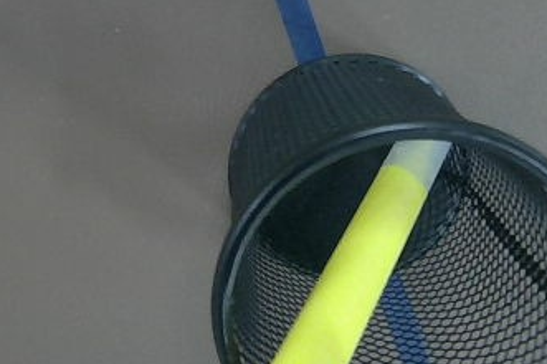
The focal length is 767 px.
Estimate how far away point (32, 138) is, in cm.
26.3
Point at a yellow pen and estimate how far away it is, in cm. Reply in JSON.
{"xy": [344, 315], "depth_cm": 17.7}
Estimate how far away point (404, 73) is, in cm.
24.9
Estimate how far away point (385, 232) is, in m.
0.199
